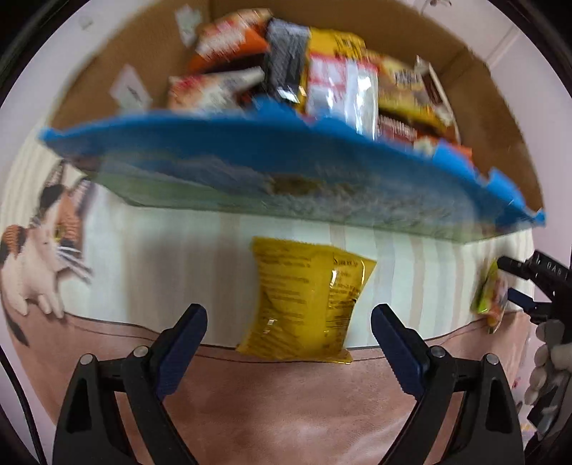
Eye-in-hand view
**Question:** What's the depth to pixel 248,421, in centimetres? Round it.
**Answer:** Depth: 13 cm.

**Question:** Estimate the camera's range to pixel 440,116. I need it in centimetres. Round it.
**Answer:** About 15 cm from the camera.

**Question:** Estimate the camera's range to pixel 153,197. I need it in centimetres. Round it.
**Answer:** Roughly 11 cm.

